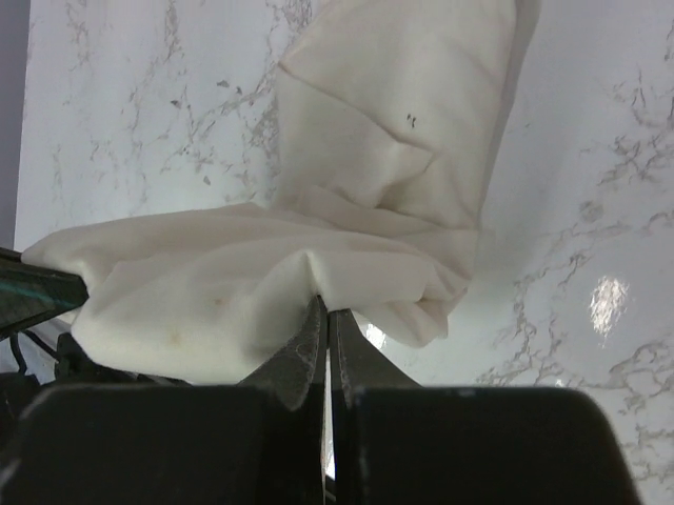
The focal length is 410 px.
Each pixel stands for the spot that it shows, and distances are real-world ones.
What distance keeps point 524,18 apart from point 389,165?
12.6 centimetres

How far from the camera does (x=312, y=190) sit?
0.326 metres

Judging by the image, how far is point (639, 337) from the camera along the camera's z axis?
0.814ft

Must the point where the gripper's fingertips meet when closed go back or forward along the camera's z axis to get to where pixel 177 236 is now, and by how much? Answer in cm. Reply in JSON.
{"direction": "forward", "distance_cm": 5.2}

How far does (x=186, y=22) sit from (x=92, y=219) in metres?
0.259

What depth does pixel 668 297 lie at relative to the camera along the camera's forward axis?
24.0cm

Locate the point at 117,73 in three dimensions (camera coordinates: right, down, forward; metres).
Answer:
(-0.241, -0.200, 0.451)

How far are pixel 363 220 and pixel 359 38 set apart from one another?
136mm

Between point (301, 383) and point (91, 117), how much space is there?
526 millimetres

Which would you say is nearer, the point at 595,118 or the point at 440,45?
the point at 595,118

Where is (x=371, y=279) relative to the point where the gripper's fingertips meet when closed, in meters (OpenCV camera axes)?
(0.016, -0.011, 0.008)

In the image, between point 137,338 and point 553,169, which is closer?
point 137,338

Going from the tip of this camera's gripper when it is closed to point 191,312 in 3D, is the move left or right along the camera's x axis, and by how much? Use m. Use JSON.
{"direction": "left", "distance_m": 0.051}

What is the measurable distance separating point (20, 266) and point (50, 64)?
478mm

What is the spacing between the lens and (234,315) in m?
0.146

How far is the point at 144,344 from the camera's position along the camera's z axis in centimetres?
15.3

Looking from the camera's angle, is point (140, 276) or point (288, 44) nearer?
point (140, 276)

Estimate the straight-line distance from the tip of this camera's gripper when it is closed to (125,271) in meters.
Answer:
0.090

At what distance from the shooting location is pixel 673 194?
0.769 ft

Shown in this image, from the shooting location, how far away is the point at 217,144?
0.393 meters

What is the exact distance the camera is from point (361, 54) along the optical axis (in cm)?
30.6

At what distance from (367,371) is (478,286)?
22.7 cm

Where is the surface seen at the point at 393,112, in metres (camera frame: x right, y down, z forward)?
(0.042, -0.102, 0.295)

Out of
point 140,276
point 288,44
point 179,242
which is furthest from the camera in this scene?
point 288,44

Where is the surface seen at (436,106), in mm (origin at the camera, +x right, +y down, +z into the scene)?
(69, -100, 279)

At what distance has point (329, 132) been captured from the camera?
0.322m

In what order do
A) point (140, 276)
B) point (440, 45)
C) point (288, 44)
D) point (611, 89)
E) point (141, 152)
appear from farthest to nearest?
point (141, 152) → point (288, 44) → point (440, 45) → point (611, 89) → point (140, 276)
